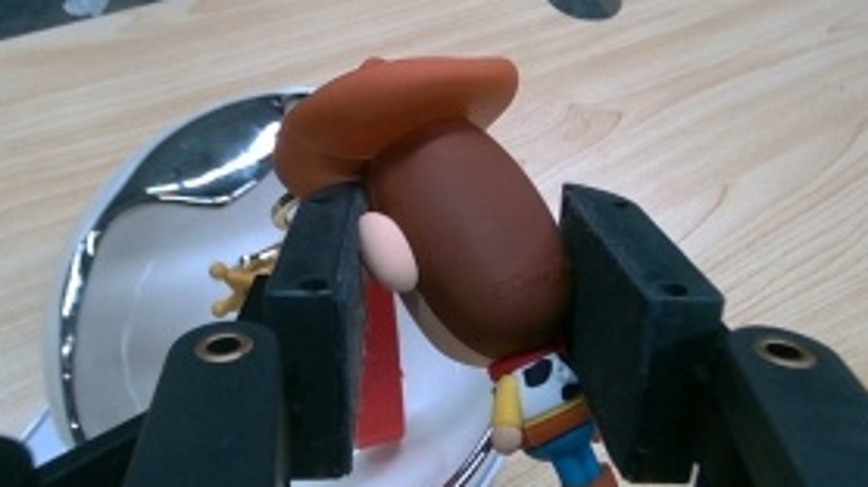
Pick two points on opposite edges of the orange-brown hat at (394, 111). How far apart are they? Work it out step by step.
Real span ≈ 1.4 cm
Edge pixels: (374, 57), (405, 142)
Span in pixels = √((405 − 374)² + (142 − 57)²) = 90 px
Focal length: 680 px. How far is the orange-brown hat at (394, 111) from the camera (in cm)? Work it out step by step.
Distance from the camera = focal length × real span ÷ span in pixels = 680 × 1.4 ÷ 90 = 10.6 cm
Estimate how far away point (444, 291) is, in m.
0.094
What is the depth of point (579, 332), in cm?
9.2
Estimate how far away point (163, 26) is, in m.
0.363
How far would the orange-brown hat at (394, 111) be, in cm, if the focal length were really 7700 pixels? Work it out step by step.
Distance from the camera = focal length × real span ÷ span in pixels = 7700 × 1.4 ÷ 90 = 119.8 cm
